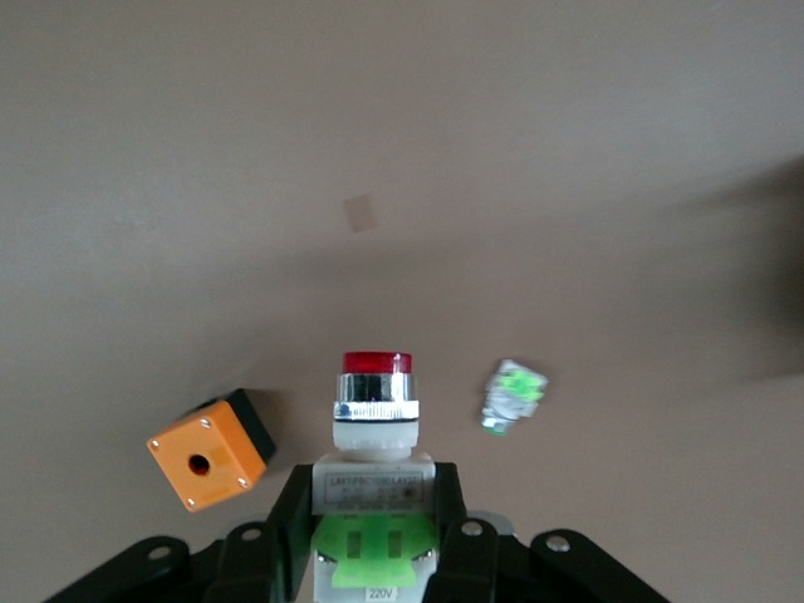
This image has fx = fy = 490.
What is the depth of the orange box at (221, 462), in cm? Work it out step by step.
True size ≈ 8.3 cm
Edges: (192, 414), (240, 493)
Size in the image = sqrt((240 - 192)^2 + (493 - 414)^2) = 92 px
Depth = focal length * true size / size in the image = 490 * 8.3 / 92 = 44.2 cm
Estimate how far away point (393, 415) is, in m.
0.15
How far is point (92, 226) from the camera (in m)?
0.46
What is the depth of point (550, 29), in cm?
37.3
